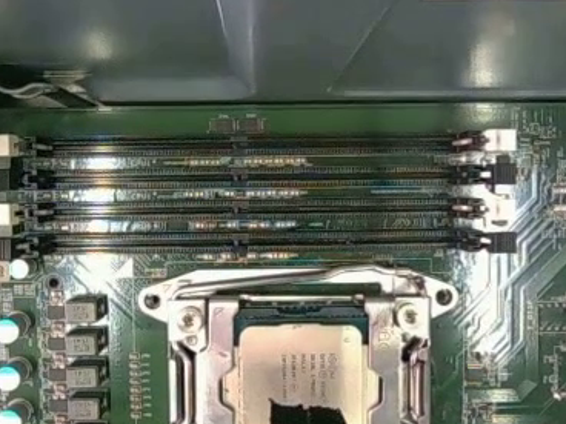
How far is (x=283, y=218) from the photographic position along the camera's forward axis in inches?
7.80

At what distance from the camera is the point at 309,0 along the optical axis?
3.77 inches

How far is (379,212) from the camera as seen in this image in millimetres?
199

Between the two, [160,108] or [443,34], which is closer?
[443,34]

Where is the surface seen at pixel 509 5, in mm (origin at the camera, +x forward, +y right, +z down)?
(99, 37, -34)

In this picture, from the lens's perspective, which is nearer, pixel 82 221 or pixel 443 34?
pixel 443 34

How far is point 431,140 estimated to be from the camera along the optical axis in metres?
0.197

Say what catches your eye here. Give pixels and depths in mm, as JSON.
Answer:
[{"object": "metal-framed socket", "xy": [197, 384], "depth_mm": 196}, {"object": "cpu", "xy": [294, 364], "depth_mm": 194}]

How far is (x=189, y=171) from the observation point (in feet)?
0.644

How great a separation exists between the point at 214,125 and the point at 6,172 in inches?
2.54

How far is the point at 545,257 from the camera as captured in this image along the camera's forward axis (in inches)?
8.02

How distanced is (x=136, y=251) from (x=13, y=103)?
2.42 inches

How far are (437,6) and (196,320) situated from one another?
128 mm

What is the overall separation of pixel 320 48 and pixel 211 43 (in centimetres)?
2.4

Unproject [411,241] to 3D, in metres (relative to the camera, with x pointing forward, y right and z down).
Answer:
(0.200, 0.042, 0.010)

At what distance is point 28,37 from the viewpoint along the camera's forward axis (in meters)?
0.128

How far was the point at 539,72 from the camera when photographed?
160 mm
